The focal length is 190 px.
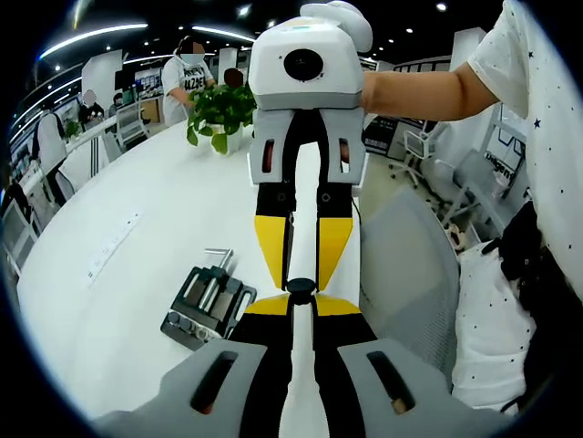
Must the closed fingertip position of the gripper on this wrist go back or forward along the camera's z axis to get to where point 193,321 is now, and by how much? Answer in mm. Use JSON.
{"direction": "forward", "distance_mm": 101}

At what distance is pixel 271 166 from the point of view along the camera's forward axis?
0.130m

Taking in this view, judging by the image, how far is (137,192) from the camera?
480 millimetres

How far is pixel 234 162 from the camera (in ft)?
2.183

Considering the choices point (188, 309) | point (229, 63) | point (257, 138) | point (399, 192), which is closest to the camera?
point (257, 138)

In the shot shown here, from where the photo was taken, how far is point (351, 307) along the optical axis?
88 mm

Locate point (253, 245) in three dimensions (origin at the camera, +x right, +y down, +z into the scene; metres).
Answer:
(-0.098, 0.070, 0.401)

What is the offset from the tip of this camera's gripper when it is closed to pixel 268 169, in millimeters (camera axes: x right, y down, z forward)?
(-25, -88, 15)

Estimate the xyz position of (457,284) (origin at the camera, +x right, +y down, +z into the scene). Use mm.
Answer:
(231, 105, 196)

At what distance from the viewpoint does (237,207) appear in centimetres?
48.5

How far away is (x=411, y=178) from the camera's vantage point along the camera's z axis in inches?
95.35

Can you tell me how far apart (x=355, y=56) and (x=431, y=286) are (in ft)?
1.043

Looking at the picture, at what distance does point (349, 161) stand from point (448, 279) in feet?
0.836

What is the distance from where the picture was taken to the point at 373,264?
37.8 centimetres

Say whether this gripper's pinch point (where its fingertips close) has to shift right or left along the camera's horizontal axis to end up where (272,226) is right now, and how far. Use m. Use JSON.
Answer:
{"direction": "left", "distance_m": 0.020}

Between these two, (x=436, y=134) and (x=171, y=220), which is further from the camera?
(x=436, y=134)

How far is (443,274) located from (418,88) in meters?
0.268

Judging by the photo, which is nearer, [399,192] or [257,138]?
[257,138]

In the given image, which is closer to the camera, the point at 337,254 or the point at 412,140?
the point at 337,254

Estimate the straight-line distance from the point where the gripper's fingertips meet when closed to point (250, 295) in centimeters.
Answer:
23.3

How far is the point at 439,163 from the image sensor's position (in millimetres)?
1657

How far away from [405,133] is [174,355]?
2.634m

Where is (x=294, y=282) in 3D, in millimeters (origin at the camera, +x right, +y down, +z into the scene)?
(-3, 45, 119)

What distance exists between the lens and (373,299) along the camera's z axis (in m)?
0.326

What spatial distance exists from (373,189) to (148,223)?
2073 millimetres

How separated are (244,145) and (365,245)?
2.141 ft

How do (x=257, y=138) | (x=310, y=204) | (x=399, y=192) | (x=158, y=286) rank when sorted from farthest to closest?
(x=310, y=204)
(x=399, y=192)
(x=158, y=286)
(x=257, y=138)
